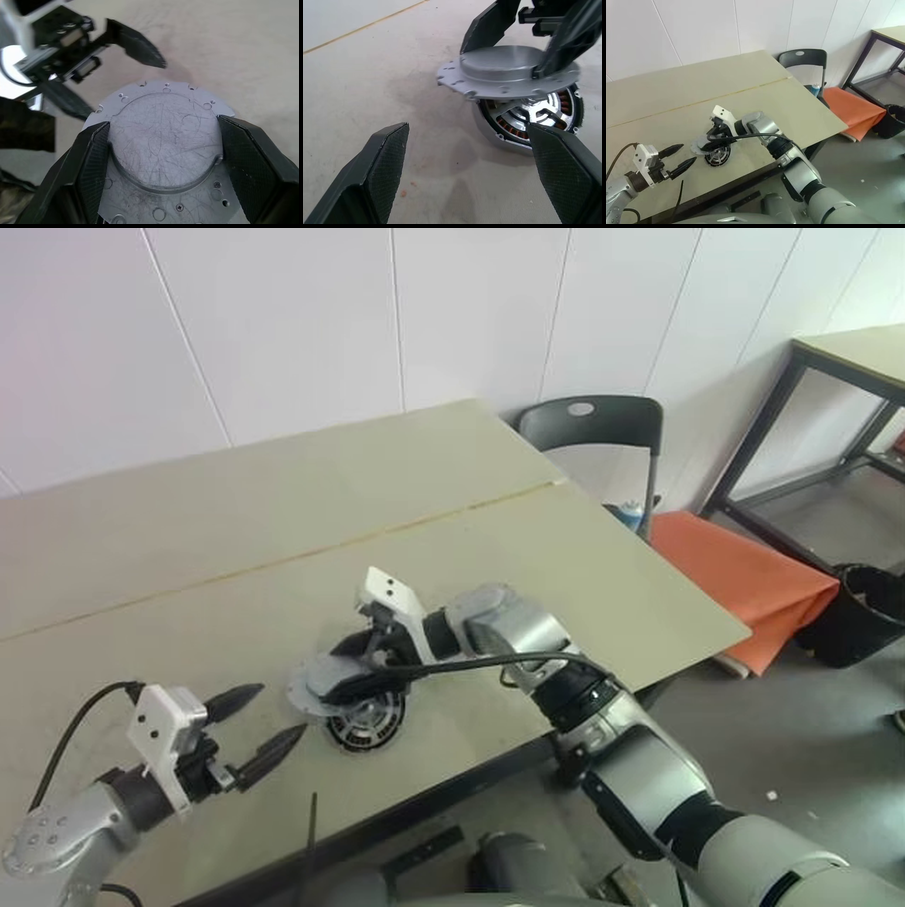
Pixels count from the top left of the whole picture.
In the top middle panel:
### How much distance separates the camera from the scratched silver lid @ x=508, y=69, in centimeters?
Close to 10.4 centimeters.

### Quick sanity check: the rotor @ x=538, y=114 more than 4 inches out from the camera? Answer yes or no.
Yes.

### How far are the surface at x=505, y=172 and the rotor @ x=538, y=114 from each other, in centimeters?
roughly 5.3 centimeters

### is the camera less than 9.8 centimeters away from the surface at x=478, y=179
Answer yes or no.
No.

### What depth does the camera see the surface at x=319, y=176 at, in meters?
Somewhere near 0.137 meters.

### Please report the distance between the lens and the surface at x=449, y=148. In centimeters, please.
That's 15.7 centimeters.

